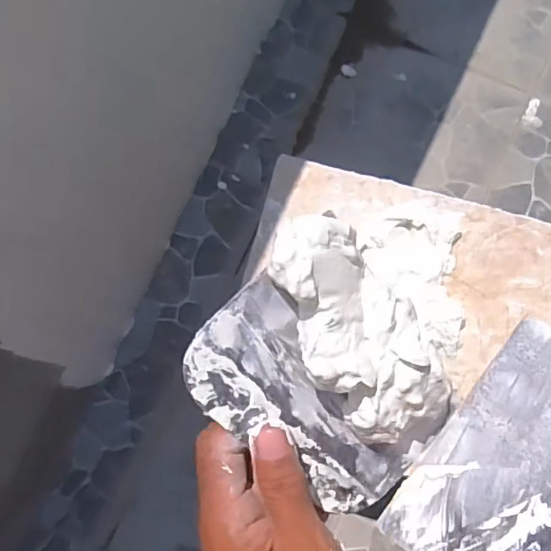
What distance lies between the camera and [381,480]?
289 mm

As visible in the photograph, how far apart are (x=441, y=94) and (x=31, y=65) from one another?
0.709 m

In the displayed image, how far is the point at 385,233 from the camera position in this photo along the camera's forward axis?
718mm

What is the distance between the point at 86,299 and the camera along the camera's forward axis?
965 millimetres

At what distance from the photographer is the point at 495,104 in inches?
43.12

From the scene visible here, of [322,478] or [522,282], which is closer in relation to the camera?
[322,478]

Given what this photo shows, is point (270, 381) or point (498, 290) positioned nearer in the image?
point (270, 381)

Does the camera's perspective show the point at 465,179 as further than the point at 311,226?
Yes

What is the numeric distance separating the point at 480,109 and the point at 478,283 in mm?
538

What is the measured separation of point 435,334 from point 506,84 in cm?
66.4

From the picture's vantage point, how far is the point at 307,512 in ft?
0.795

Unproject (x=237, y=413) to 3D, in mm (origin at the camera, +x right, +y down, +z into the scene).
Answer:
(-16, 61, 248)

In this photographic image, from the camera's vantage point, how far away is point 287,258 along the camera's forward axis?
0.745 ft

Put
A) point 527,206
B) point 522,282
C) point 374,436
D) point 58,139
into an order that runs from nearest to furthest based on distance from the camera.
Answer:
1. point 374,436
2. point 522,282
3. point 58,139
4. point 527,206

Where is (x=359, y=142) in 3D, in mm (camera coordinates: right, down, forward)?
(168, -258, 1124)

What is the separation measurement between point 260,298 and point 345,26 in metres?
1.064

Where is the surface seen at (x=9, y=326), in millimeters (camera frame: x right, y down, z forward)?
(-349, 71, 803)

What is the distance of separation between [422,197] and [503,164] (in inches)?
17.18

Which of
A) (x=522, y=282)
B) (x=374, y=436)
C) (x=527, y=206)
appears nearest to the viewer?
(x=374, y=436)

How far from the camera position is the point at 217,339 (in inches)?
9.31

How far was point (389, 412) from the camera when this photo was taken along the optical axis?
0.839ft

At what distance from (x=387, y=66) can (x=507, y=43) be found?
0.240 metres

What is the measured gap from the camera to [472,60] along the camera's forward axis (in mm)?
1120
